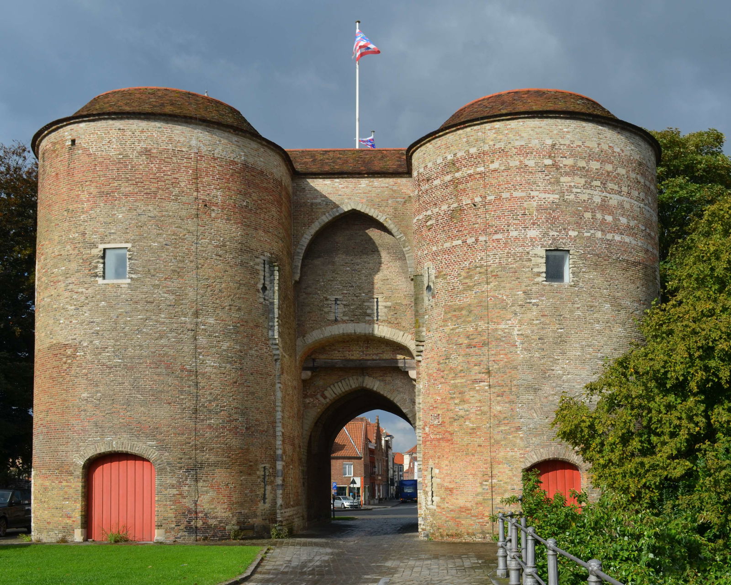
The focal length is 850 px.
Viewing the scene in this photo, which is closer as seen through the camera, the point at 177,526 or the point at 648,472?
the point at 648,472

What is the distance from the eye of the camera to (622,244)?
2234 centimetres

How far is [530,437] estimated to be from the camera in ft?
68.4

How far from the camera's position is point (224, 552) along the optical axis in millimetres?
17422

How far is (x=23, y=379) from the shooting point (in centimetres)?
2916

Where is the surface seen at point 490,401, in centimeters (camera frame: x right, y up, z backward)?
(312, -271, -2127)

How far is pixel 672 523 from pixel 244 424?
37.6ft

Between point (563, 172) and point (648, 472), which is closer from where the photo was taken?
point (648, 472)

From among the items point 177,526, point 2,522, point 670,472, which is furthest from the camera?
point 2,522

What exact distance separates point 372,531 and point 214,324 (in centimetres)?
908

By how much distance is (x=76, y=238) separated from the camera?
21.5m

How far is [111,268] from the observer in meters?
21.3

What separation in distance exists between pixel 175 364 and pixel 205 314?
1.50 m

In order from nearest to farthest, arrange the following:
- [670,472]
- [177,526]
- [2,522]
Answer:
[670,472]
[177,526]
[2,522]

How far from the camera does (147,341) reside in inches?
819

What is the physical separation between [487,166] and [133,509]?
12.5 metres

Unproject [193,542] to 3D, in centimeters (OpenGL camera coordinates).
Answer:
(-408, -596, -2028)

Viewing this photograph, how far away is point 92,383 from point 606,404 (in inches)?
472

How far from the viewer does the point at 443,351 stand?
22.4 metres

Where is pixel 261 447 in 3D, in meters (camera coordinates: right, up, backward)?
(-2.73, -4.04, -22.25)

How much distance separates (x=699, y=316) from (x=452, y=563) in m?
7.25

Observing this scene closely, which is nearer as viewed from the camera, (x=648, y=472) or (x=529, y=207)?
(x=648, y=472)

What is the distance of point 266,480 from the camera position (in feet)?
73.3
